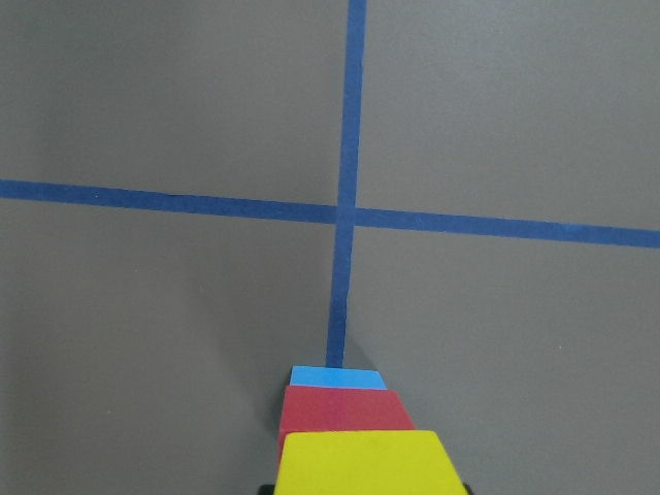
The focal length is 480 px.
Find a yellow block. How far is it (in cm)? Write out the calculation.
Location: (328, 463)
Edge pixels: (281, 462), (451, 462)
Span in pixels = 451 - 281 = 170 px
Real span ≈ 5.1 cm
Distance = focal length × real span / span in pixels = 480 × 5.1 / 170 = 14.4 cm
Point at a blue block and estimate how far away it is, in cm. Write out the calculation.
Location: (303, 375)
Edge pixels: (291, 375), (383, 380)
Span in pixels = √((383 - 291)² + (380 - 375)²) = 92 px
Real span ≈ 4.8 cm
Distance = focal length × real span / span in pixels = 480 × 4.8 / 92 = 25.0 cm
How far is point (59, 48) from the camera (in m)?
0.259
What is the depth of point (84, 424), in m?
0.266
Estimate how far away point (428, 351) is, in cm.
27.0
